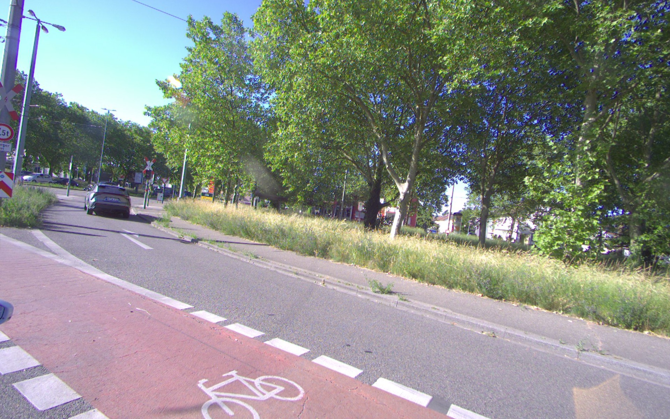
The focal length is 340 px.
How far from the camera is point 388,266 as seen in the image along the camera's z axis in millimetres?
10183

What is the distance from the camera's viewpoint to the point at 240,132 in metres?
28.5

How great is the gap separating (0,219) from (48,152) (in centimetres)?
6991

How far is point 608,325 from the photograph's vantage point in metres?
6.72

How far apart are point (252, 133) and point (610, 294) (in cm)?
2608

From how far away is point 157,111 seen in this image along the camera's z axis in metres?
22.2

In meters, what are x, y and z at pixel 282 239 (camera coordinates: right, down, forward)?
(-2.02, 0.75, 12.89)

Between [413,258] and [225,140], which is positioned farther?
[225,140]

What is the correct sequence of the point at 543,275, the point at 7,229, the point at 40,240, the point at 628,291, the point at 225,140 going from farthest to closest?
the point at 225,140, the point at 7,229, the point at 40,240, the point at 543,275, the point at 628,291

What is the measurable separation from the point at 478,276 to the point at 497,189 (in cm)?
3041

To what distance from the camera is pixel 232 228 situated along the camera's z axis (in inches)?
608

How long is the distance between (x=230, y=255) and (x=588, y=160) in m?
11.9

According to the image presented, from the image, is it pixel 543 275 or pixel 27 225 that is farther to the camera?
pixel 27 225

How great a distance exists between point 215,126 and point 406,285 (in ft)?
83.1

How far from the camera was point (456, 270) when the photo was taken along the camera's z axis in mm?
9104

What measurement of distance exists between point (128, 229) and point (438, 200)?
46.6 meters

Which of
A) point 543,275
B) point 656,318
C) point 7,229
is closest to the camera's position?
point 656,318

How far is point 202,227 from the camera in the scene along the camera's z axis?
17231mm

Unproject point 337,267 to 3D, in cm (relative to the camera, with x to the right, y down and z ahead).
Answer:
(5, 138, 1005)

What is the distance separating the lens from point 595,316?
6.87 meters

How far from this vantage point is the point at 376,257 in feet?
34.2

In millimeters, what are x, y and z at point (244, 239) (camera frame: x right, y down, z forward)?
(-3887, 829, 14494)

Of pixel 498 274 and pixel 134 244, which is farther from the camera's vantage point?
pixel 134 244
